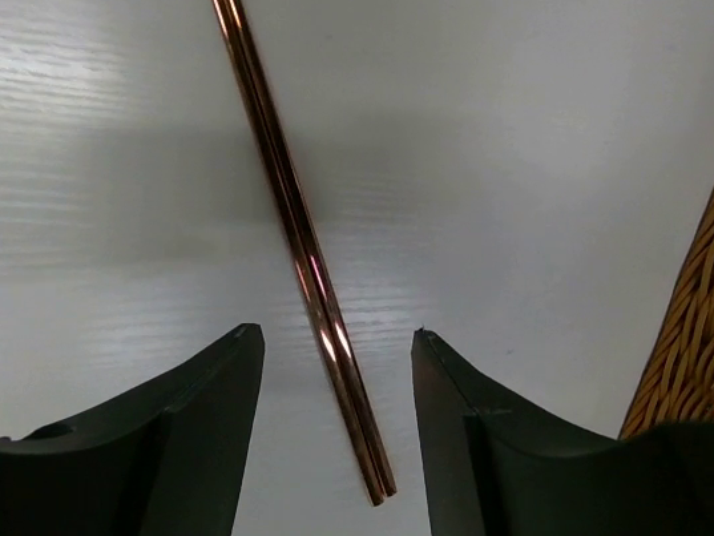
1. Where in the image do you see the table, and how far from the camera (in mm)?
[88, 156], 149 millimetres
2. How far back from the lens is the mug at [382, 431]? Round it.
mug not found
